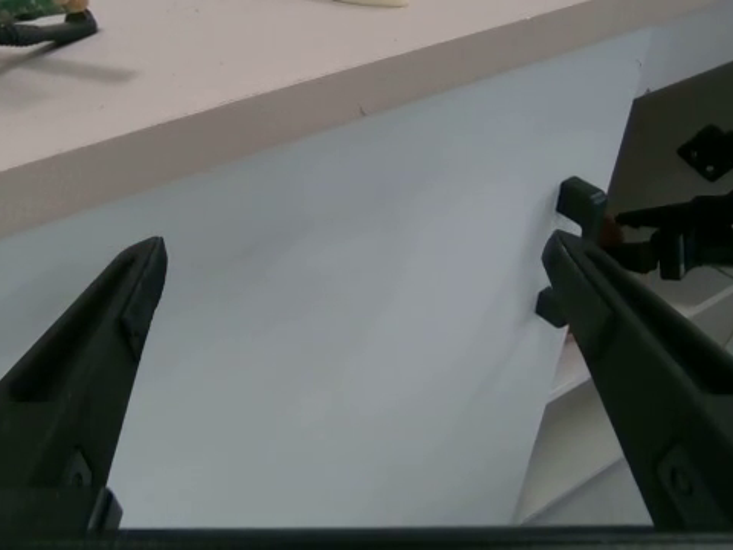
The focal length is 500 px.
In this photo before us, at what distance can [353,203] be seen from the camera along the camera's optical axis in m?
0.208

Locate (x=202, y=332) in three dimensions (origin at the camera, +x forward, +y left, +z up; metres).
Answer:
(0.198, 0.066, -0.023)

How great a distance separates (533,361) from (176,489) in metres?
0.265

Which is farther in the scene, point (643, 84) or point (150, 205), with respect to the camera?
point (643, 84)

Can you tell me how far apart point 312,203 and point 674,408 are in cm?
14.1

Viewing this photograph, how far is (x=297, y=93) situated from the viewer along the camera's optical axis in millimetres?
163

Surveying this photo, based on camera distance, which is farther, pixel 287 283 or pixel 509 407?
pixel 509 407

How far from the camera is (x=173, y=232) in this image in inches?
6.66

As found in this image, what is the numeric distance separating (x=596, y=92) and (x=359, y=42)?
0.136 metres

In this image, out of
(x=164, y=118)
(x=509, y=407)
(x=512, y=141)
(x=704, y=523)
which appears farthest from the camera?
(x=509, y=407)

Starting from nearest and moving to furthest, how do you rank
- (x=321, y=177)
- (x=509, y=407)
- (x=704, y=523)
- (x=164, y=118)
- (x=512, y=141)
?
(x=704, y=523) < (x=164, y=118) < (x=321, y=177) < (x=512, y=141) < (x=509, y=407)

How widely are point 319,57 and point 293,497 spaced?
24.6 cm

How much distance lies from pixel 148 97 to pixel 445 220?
0.142 m

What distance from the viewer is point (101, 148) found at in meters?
0.138

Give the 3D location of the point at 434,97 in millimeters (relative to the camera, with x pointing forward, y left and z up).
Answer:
(203, -27, 70)

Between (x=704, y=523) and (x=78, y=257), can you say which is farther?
(x=78, y=257)

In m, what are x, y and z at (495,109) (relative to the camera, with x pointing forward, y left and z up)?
(0.226, -0.056, 0.072)

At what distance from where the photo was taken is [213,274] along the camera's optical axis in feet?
0.613

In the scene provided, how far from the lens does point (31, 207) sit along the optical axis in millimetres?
135

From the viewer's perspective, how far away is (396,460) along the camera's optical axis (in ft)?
1.143

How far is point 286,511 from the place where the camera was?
30.4 centimetres

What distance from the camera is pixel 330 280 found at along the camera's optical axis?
224mm

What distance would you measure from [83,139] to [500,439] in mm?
391
